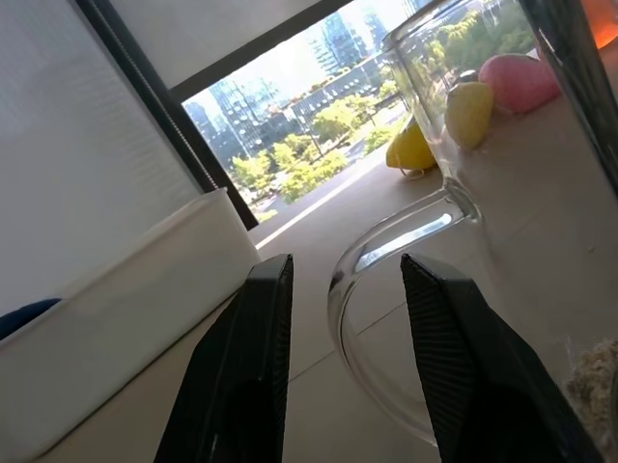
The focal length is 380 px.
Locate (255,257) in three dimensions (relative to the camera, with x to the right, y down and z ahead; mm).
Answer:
(-55, 25, 395)

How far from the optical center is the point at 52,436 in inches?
11.18

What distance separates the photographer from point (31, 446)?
27.6 centimetres

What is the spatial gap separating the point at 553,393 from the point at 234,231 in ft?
1.074

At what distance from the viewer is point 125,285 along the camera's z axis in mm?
308

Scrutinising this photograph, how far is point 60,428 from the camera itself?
0.287 meters

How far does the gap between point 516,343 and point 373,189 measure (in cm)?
42.2

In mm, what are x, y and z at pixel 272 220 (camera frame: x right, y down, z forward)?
(-66, -23, 694)

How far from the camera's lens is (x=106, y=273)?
0.299 m

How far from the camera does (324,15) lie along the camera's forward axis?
2.489 ft

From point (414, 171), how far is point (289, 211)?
0.297m

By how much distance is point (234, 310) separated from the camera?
0.236ft

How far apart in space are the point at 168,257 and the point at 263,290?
277 millimetres

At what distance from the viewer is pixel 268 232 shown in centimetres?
62.0

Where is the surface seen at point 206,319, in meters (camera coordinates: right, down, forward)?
(-0.097, 0.082, 0.361)

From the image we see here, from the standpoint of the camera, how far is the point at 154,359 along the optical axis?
33.4cm
